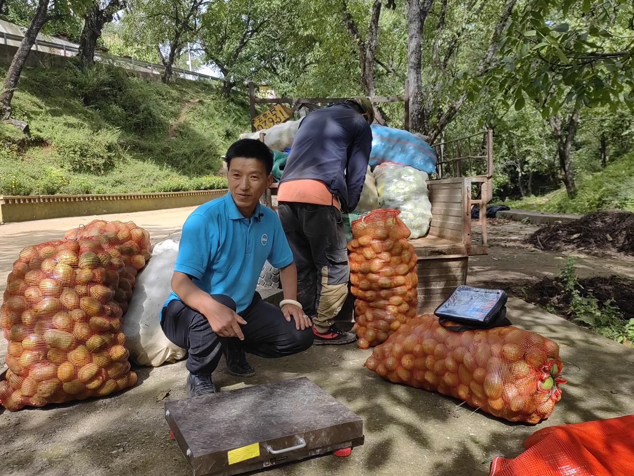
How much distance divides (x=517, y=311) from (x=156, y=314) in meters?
3.09

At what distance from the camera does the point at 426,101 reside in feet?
28.8

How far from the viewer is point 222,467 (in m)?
1.71

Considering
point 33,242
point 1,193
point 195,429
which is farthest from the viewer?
point 1,193

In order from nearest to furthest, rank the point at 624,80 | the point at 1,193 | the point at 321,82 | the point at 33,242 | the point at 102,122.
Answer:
the point at 624,80 → the point at 33,242 → the point at 1,193 → the point at 321,82 → the point at 102,122

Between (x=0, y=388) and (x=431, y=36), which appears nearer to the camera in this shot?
(x=0, y=388)

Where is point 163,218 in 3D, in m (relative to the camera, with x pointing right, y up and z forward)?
(-4.46, 0.58, 13.07)

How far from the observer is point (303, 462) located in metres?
1.91

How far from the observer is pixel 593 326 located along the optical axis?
12.4 ft

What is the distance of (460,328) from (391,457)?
81cm

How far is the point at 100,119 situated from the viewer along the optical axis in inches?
799

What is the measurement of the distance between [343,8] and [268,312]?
9.93 meters

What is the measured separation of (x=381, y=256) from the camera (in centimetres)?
324

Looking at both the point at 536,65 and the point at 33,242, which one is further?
the point at 33,242

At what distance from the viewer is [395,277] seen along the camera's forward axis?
127 inches

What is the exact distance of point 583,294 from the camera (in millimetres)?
4598

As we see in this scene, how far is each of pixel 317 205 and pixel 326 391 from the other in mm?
1383

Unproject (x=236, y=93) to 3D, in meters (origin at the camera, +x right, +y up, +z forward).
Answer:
(-5.52, 9.82, 30.62)

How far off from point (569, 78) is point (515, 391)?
2.21 m

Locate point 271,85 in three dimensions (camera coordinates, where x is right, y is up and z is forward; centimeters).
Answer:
(-258, 861, 2537)

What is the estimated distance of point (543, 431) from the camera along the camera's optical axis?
1833 millimetres

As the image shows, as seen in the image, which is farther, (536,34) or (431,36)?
(431,36)

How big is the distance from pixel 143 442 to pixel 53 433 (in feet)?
1.52
